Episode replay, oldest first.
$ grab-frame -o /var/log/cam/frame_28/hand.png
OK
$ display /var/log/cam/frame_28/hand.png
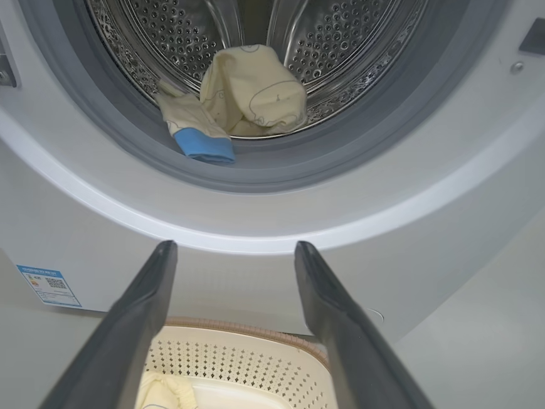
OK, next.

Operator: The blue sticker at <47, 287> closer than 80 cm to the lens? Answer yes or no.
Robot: Yes.
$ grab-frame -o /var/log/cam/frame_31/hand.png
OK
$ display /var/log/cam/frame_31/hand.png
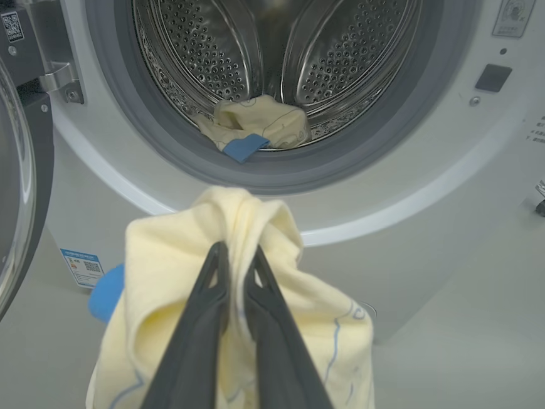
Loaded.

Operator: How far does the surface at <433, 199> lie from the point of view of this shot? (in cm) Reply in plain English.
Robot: Relative to the camera, the surface at <433, 199> sits at a depth of 36.2 cm.
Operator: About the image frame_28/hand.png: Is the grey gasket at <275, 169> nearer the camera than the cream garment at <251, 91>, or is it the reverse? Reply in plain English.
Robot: Of the grey gasket at <275, 169> and the cream garment at <251, 91>, the camera is closer to the grey gasket.
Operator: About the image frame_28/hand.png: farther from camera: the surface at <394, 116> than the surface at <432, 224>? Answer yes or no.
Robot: No.
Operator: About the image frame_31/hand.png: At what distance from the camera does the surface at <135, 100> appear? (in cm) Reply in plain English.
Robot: The estimated depth of the surface at <135, 100> from the camera is 29.9 cm.
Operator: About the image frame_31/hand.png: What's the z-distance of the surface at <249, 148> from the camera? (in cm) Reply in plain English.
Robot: In camera coordinates, the surface at <249, 148> has a depth of 39.4 cm.
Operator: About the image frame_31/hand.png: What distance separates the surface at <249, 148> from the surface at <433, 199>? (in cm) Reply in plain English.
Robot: Going straight from the surface at <249, 148> to the surface at <433, 199> covers 21.8 cm.
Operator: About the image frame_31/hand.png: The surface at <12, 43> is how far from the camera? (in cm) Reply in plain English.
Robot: The distance from the camera to the surface at <12, 43> comes out to 21.5 cm.
